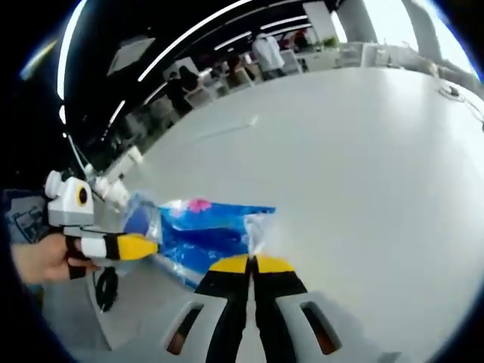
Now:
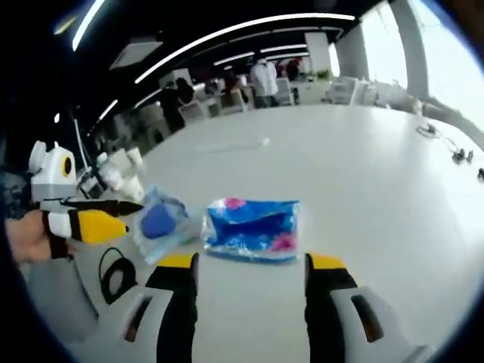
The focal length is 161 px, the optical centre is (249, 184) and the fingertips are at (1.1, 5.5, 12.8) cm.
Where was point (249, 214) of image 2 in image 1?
[211, 218]
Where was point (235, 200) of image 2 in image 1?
[201, 202]
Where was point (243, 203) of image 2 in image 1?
[209, 205]
